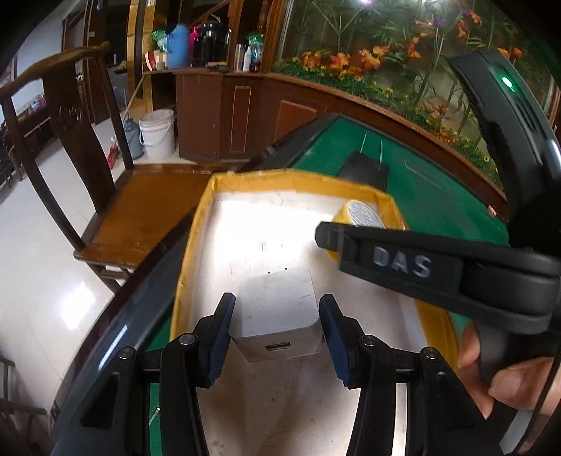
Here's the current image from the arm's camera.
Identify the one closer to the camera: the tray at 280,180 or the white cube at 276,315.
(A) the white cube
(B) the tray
A
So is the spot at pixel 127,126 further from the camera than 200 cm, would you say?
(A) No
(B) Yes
A
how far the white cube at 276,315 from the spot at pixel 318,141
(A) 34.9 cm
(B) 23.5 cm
A
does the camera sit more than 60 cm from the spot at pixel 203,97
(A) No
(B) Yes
B
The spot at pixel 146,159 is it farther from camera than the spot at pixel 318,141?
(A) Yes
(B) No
A
